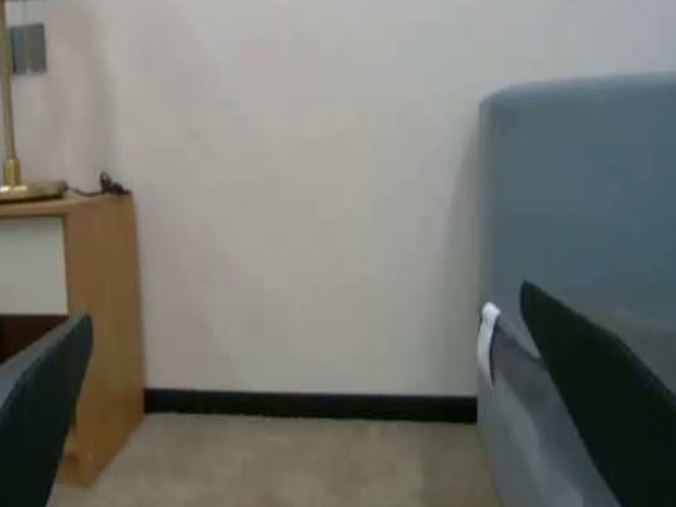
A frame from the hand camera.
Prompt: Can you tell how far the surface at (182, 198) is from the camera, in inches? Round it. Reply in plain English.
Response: In camera coordinates, the surface at (182, 198) has a depth of 51 in.

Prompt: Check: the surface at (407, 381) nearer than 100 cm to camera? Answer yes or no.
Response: no

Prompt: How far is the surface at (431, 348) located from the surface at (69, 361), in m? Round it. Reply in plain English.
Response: The actual distance between the surface at (431, 348) and the surface at (69, 361) is close to 1.24 m.

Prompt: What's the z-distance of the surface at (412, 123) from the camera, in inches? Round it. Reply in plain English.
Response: The distance between the lens and the surface at (412, 123) is 49 in.

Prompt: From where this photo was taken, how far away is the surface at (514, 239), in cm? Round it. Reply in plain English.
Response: The camera is separated from the surface at (514, 239) by 110 cm.

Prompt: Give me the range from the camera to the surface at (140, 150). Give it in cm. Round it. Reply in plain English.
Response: The distance from the camera to the surface at (140, 150) is 128 cm.

